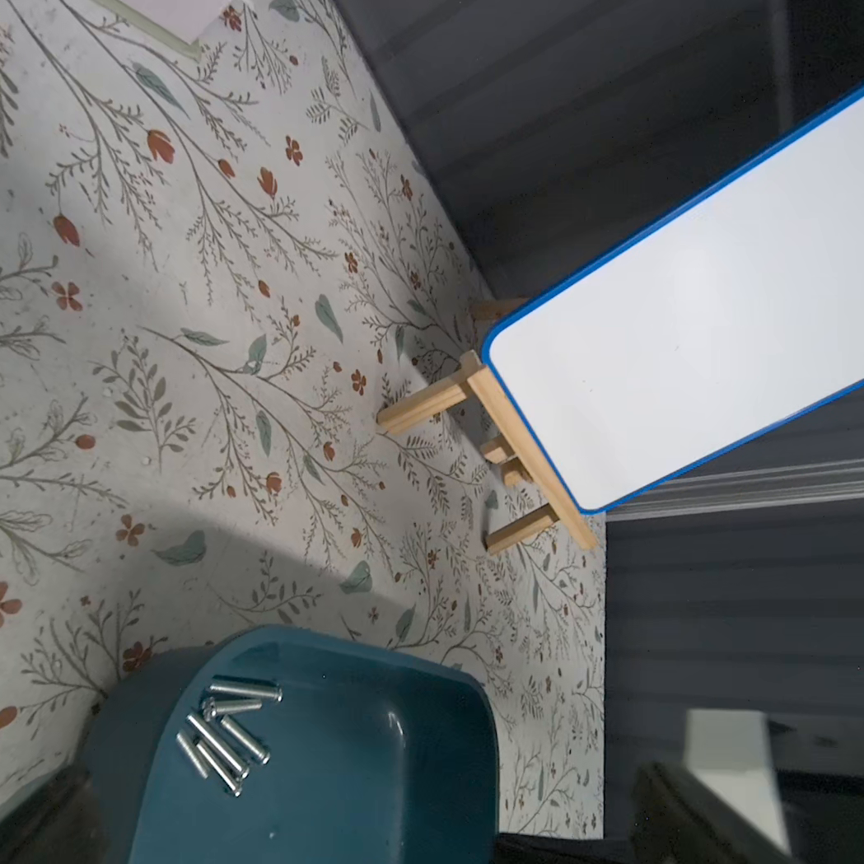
You're trying to reach the easel at 508,450. Move left or right?
right

Distance from the jaw tips to the easel at 508,450 along the approach axis? Answer in inches. Digits only.
12.2

